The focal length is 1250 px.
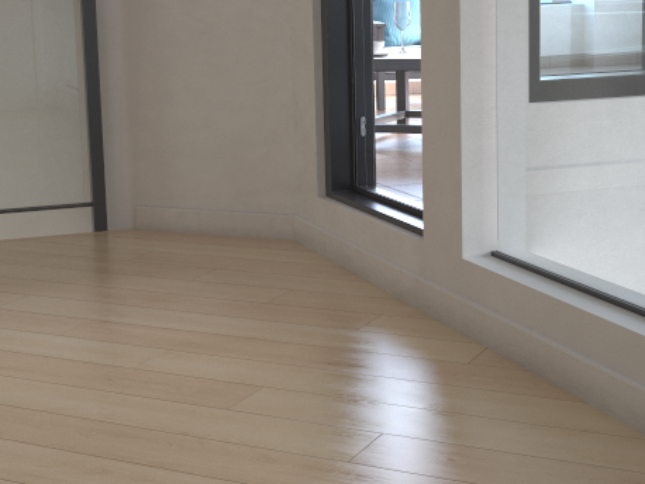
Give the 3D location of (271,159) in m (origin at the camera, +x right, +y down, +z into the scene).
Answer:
(-0.19, -0.31, 4.69)

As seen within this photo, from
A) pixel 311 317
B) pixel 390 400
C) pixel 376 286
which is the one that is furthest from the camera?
pixel 376 286

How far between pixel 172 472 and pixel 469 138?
1329 mm

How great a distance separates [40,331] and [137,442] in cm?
98

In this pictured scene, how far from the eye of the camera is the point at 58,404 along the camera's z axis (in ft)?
9.37

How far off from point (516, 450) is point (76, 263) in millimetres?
2237

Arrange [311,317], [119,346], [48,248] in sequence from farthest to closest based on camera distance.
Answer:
[48,248], [311,317], [119,346]

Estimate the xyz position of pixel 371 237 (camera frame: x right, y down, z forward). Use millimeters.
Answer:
(152, -17, 3997)

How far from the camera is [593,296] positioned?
116 inches

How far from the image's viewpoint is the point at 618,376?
2707 mm

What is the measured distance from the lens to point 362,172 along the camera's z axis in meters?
4.42

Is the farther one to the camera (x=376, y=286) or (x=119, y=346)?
(x=376, y=286)

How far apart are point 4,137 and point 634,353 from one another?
115 inches

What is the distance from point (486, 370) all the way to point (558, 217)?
0.41 m

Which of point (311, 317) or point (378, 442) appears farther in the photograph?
point (311, 317)

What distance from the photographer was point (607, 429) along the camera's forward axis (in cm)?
266

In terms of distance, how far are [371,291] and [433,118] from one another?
65 centimetres

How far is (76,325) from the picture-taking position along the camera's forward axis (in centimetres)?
354

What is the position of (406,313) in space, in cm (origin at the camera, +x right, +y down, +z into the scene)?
(24, 20, 362)

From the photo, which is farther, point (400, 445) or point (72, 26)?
point (72, 26)

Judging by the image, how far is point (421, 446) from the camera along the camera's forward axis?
2.57m

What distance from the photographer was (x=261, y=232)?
4756 mm

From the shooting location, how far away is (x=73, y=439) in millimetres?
2628
